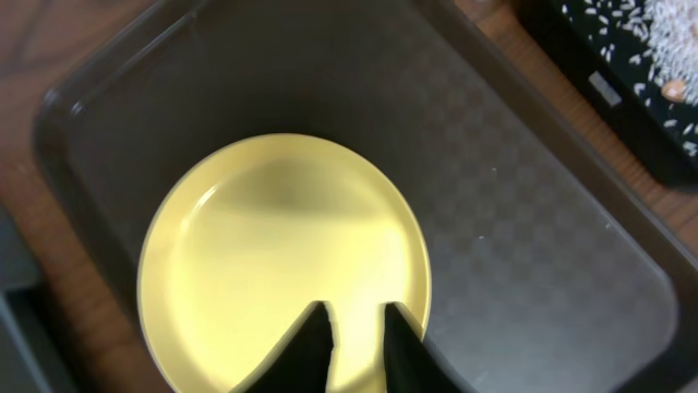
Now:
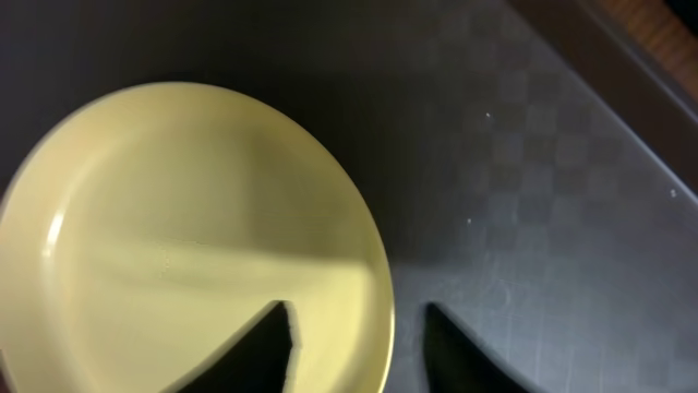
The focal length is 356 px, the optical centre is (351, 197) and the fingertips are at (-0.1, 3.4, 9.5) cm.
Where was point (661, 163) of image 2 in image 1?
[599, 206]
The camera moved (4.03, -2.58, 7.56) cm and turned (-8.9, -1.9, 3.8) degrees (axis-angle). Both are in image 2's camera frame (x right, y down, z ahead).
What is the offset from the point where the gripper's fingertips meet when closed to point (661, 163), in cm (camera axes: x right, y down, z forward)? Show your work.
Same point in image 1: (599, 206)
Lens distortion: small
With the camera's turn undone = (599, 206) rotated by (8.9, 1.9, -3.8) degrees = (618, 132)
Parallax in x = 618 − 661 = -43 px
Pixels from centre = 618 − 351 = 267 px
Depth = (focal length × move right − pixels from centre × move ahead) / parallax = (356 × 4.03 − 267 × 7.56) / (-43) = (1434.68 − 2018.52) / (-43) = -583.84 / (-43) = 13.6 cm
Right of the camera ≈ 12.0 cm
Down from the camera ≈ -1.3 cm
From the fingertips = (right, down, depth) − fingertips = (12.0, -1.3, 13.6) − (-0.1, 3.4, 9.5) = (12.1, -4.7, 4.1) cm
Would closing now pinch that exact spot? no
